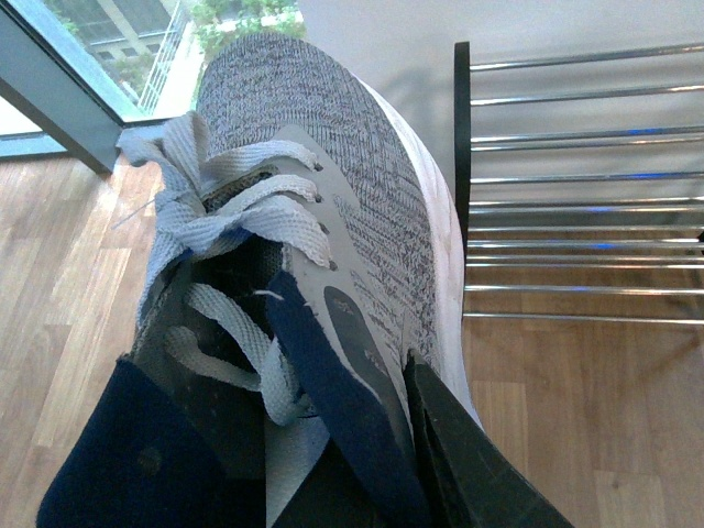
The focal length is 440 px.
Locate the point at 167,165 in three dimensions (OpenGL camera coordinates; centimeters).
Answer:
(-3.7, 2.1, -8.9)

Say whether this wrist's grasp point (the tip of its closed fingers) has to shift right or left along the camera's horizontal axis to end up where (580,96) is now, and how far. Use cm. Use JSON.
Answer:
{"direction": "right", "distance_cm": 26.7}

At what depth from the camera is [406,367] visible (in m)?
0.081

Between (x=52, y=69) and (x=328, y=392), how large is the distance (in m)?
1.262

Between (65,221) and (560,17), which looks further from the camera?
(65,221)

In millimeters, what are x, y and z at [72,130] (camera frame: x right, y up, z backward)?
(-699, 350, -1087)

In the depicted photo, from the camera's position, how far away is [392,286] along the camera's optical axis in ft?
0.363

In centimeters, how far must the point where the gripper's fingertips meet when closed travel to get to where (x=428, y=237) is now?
4.7

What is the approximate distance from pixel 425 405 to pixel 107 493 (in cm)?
5.3

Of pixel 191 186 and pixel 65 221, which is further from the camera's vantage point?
pixel 65 221

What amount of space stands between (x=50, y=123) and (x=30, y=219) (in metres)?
0.385

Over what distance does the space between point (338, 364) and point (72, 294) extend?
4.221 ft

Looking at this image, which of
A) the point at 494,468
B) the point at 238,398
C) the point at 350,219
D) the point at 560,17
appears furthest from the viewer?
the point at 560,17

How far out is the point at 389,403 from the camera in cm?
7.1

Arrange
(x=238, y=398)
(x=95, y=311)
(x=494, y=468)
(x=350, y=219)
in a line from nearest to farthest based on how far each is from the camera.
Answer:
(x=494, y=468), (x=238, y=398), (x=350, y=219), (x=95, y=311)

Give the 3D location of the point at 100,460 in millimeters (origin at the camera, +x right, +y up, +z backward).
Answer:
(-40, -30, -69)

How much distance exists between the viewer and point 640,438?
0.756 m

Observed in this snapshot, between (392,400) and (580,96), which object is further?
(580,96)

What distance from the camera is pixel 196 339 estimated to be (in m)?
0.084

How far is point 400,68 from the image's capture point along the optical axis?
1.793ft

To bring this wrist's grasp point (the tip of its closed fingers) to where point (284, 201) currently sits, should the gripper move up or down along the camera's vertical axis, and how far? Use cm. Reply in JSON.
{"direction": "up", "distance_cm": 3.4}

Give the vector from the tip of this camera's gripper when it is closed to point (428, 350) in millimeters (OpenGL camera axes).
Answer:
(11, 0, -14)

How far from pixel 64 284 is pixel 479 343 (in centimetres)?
105.4

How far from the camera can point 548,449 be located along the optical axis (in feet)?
2.547

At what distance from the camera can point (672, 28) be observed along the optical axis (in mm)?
461

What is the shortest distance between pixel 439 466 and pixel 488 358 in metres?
0.848

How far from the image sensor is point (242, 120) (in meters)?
0.142
